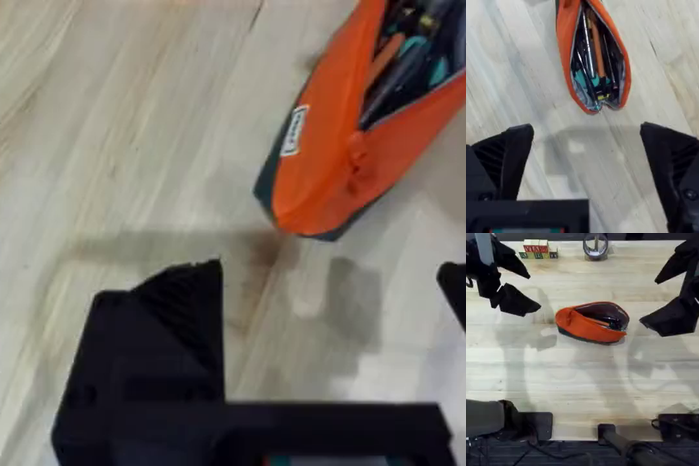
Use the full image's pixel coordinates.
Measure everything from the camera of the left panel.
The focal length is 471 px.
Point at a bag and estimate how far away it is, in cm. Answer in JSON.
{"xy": [334, 143], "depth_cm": 28.9}
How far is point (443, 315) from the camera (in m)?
0.374
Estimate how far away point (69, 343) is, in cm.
36.1
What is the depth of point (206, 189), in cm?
37.7
